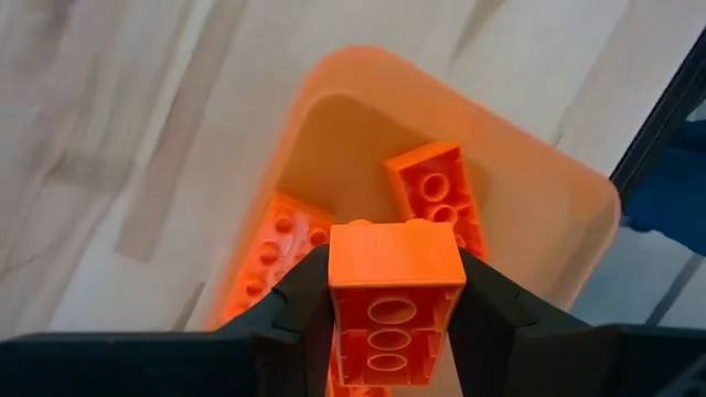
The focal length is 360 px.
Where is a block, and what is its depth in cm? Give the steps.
Position in the image: (395, 266)
Edges: (334, 304), (456, 301)
Size in the image = √((456 − 334)² + (304 − 301)²) = 122 px
Actual size ≈ 2.9 cm
Depth = focal length × actual size / size in the image = 360 × 2.9 / 122 = 8.6 cm
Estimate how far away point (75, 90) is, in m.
0.146
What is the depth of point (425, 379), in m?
0.106
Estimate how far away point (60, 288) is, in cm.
16.7
